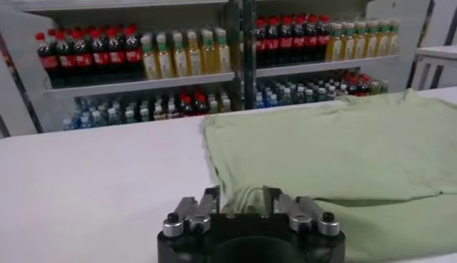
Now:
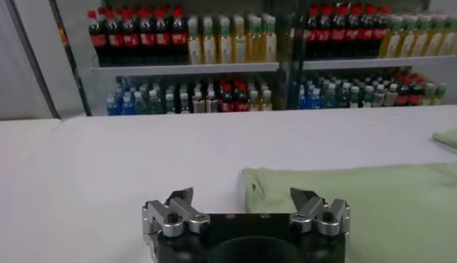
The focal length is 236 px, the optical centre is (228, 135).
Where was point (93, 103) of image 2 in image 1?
[49, 127]
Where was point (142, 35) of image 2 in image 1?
[95, 54]
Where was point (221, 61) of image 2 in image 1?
[178, 74]
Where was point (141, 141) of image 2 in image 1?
[74, 153]
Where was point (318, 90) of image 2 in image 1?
[275, 95]
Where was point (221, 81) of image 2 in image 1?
[180, 94]
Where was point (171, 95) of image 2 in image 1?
[131, 112]
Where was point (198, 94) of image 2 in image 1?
[159, 109]
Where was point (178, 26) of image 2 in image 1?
[131, 43]
